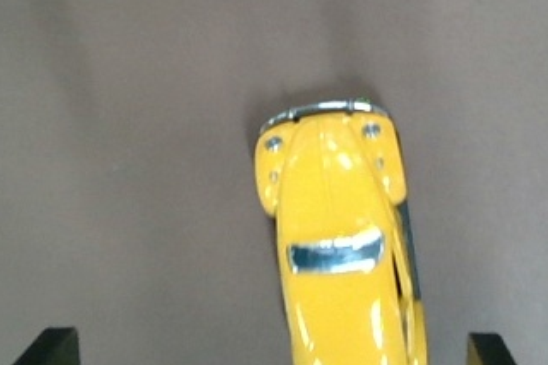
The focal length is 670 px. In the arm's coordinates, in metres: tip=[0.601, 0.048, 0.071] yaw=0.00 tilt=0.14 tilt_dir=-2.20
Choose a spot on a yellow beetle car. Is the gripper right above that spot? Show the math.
Yellow beetle car: at (341, 266)
Spot straight below the gripper: (296, 272)
Gap right in the picture ≈ 0.014 m
Gap up in the picture ≈ 0.003 m
Picture right, in the arm's axes = (cos(yaw), sin(yaw)) = (cos(0.00), sin(0.00)) = (1.000, 0.000)
Picture up, in the arm's axes = (-sin(yaw), cos(yaw)) = (0.000, 1.000)
Move = gap right * picture right + gap up * picture up = 0.014 * (1.000, 0.000) + 0.003 * (0.000, 1.000) = (0.014, 0.003) m
New position = tip + move = (0.601, 0.048) + (0.014, 0.003) = (0.615, 0.051) m
Length of the move = sqrt(0.014^2 + 0.003^2) = 0.014 m
Lined up (within 0.02 m)? 0.014 < 0.02, so yes
